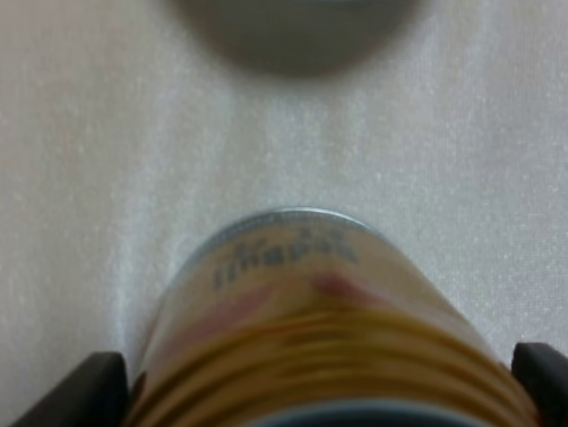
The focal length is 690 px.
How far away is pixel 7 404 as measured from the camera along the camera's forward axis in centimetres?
16.1

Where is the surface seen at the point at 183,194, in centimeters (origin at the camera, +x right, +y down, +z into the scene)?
(-2.3, -0.4, 15.7)

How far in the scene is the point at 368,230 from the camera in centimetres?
16.3

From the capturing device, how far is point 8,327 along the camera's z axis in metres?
0.157

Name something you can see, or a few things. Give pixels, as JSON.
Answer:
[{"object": "can", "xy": [310, 325]}]

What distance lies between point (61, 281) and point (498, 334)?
0.106m

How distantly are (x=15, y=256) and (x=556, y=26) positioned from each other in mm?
133

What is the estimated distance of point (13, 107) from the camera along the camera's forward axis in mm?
149

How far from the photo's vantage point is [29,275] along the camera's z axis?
156 millimetres

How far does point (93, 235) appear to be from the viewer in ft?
0.511

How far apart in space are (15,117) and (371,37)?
0.079 meters

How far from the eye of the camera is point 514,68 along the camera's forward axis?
0.160 meters

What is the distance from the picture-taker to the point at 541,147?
0.164 meters

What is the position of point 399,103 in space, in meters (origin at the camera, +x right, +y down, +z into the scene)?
(0.027, -0.025, 0.158)
